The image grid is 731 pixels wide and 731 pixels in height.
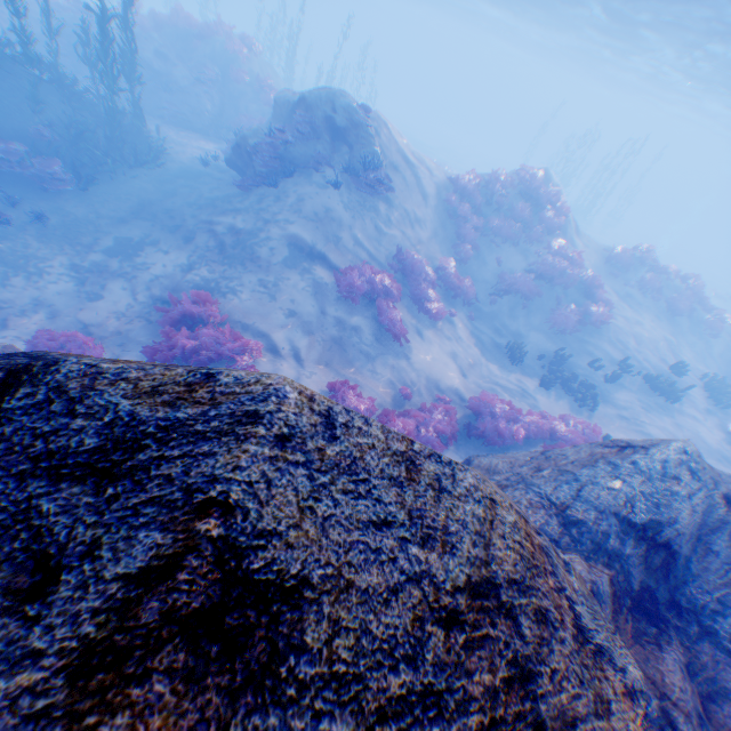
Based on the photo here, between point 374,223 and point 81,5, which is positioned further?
point 81,5

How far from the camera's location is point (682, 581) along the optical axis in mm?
4738

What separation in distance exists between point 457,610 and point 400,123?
2303 inches

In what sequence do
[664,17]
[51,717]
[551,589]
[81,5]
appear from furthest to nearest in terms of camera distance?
1. [664,17]
2. [81,5]
3. [551,589]
4. [51,717]

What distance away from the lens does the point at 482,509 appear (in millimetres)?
1850

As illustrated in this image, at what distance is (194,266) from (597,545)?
1209cm

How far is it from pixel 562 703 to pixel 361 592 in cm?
126

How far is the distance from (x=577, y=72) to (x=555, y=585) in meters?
71.8

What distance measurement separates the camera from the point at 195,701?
2.94 ft

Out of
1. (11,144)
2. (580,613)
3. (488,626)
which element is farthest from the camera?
(11,144)

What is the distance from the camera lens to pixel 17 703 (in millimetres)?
801

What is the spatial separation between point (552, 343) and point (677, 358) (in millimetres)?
7385

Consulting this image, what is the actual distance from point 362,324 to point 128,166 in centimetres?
1200

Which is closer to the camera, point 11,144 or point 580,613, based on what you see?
point 580,613

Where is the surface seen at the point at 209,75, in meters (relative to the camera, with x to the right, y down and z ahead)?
(-8.38, -15.56, 19.64)

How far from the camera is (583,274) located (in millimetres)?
16922

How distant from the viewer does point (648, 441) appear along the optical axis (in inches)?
239

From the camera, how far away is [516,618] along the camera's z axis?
5.51 feet

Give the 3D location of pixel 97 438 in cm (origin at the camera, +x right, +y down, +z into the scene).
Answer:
(-90, 24, 123)

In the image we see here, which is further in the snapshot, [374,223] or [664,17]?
[664,17]

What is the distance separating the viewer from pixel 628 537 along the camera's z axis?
464cm

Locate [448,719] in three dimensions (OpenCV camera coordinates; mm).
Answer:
(283, 1206, 1247)

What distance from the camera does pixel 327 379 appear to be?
371 inches
